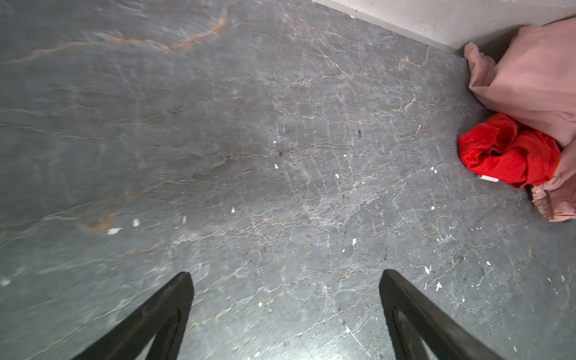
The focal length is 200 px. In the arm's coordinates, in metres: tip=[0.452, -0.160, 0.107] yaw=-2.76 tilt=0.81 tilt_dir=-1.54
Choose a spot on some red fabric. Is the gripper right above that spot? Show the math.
Red fabric: pixel (507, 151)
Going straight down, the gripper lands at: (249, 262)
Offset right in the picture ≈ 0.382 m
Offset up in the picture ≈ 0.134 m
Picture right, in the arm's axes = (cos(yaw), sin(yaw)) = (cos(-2.76), sin(-2.76)) = (-0.928, -0.372)
Picture up, in the arm's axes = (-sin(yaw), cos(yaw)) = (0.372, -0.928)
Move = offset right · picture right + offset up · picture up = 0.382 · (-0.928, -0.372) + 0.134 · (0.372, -0.928) = (-0.305, -0.266) m
Goal = tip + move = (0.452, -0.160) + (-0.305, -0.266) = (0.147, -0.426) m
Length of the move = √((-0.305)² + (-0.266)²) = 0.405 m
Lined up (within 0.02 m)? 0.405 ≥ 0.02, so no
